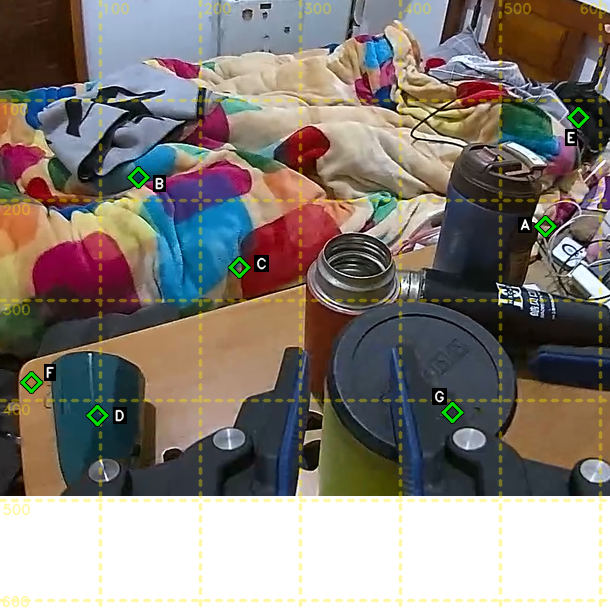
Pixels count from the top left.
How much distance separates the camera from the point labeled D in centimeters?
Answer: 22.9 cm
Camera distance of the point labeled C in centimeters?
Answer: 56.4 cm
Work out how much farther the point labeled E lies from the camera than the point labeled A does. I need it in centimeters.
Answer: 12.3 cm
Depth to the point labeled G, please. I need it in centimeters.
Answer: 9.1 cm
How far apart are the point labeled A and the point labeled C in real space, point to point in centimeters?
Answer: 63.6 cm
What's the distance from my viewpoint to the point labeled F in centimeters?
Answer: 30.4 cm
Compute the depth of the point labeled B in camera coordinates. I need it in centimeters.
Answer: 65.5 cm
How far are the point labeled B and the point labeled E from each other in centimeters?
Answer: 105.3 cm
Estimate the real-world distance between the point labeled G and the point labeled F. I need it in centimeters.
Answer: 36.2 cm
